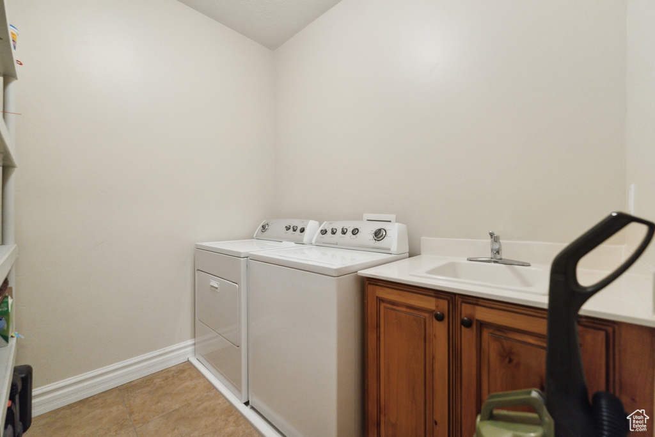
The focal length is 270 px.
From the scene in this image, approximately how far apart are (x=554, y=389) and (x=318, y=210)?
1822mm

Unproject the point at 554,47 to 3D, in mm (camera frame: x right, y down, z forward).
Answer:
(1011, -762, 1212)

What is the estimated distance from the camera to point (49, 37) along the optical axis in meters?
1.51

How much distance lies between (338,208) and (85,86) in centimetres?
174

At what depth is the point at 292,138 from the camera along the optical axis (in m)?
2.46

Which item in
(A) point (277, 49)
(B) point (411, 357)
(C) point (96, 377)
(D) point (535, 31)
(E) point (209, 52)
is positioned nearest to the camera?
(B) point (411, 357)

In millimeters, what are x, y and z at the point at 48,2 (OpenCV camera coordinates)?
(-1537, -1193, 1505)

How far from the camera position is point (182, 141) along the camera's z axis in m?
2.02

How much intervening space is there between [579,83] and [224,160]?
2.21 meters

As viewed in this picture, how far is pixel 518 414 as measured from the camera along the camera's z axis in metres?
0.64

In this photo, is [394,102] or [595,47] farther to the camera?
[394,102]

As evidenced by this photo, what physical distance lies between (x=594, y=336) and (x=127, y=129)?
7.93 ft

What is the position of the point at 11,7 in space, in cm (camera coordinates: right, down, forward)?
(-162, -108, 140)

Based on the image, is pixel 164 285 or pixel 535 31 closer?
pixel 535 31

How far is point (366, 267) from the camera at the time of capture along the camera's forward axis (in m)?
1.26

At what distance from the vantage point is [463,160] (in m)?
1.48

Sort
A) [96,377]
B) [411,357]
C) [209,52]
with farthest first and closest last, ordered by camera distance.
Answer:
[209,52], [96,377], [411,357]

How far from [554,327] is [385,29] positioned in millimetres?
1927

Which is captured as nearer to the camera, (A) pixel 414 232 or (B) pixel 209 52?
(A) pixel 414 232

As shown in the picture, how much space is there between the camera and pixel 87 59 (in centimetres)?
163

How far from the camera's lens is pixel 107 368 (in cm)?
168

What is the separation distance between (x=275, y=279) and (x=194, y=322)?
3.74ft

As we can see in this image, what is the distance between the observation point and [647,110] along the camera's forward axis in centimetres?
83
